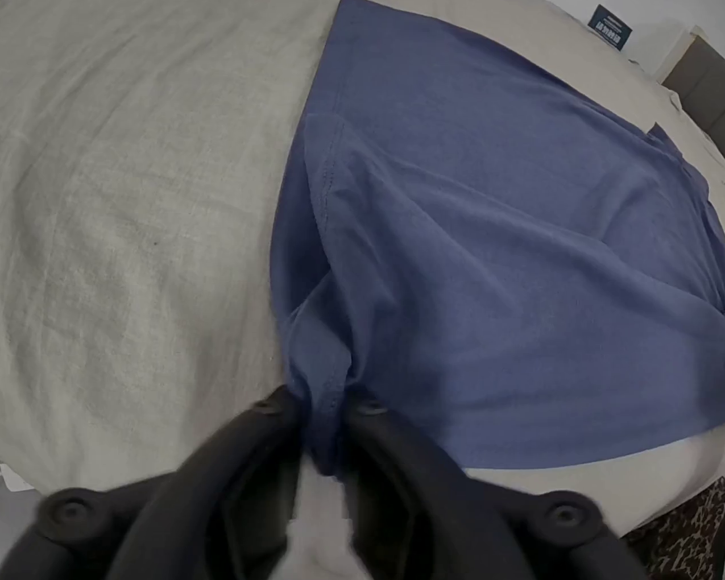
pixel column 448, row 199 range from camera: 6.6 in
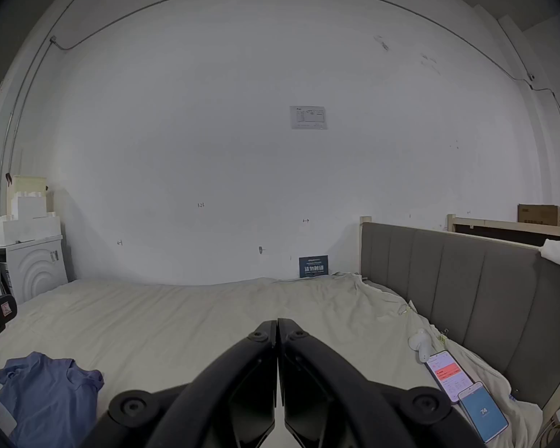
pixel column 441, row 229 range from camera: 48.8 in
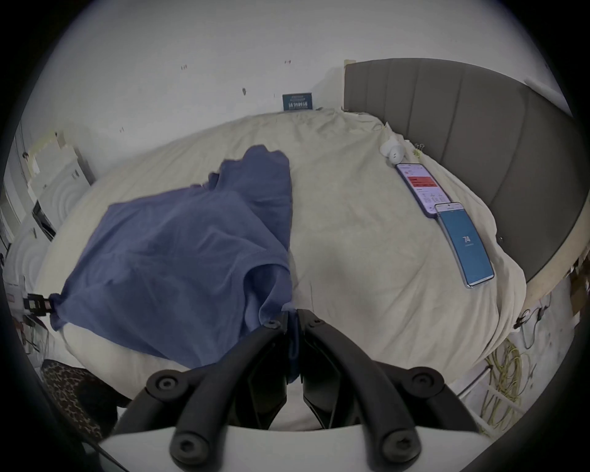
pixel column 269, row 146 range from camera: 17.2 in
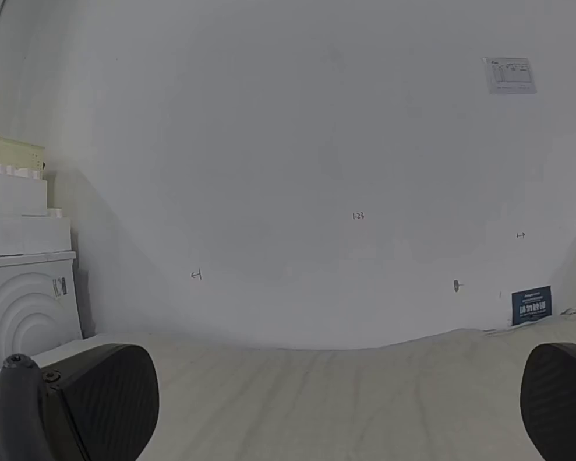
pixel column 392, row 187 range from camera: 43.6 in
